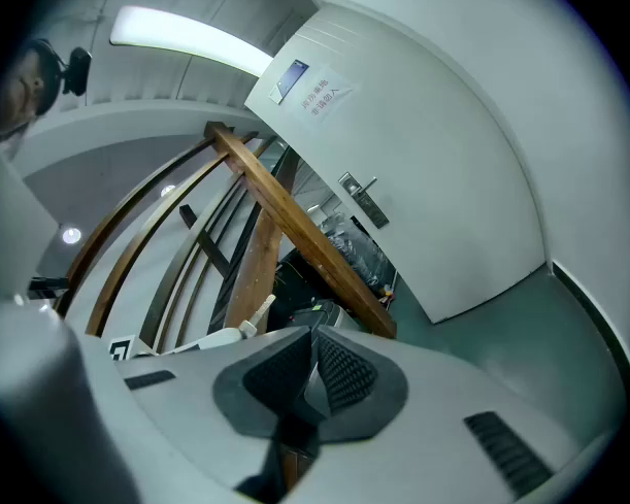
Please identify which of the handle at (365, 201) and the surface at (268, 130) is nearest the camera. Should be the handle at (365, 201).
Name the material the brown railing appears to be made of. wood
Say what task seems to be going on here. moving a hand-held gripper near a door
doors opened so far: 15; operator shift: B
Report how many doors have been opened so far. 15 doors
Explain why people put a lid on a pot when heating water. A lid traps heat and steam, so the water boils faster.
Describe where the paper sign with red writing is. The paper sign is on the door, next to a small blue and white sign.
